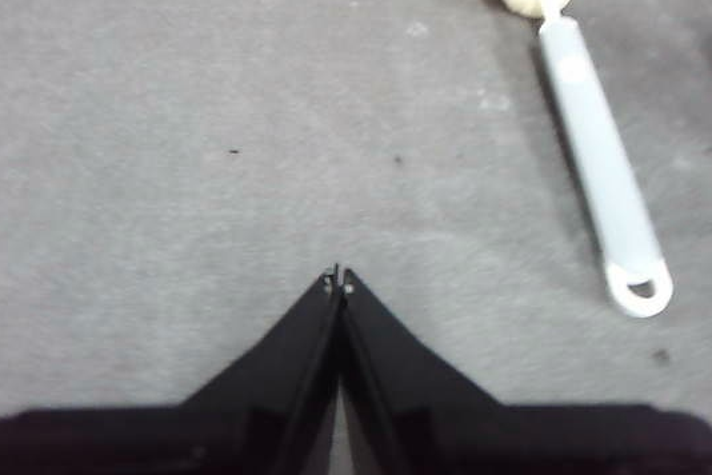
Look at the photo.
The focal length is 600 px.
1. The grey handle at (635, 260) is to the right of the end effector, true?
Yes.
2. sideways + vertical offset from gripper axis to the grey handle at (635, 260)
10.7 cm to the right; 3.6 cm down.
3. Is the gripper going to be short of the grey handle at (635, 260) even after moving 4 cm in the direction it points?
Yes.
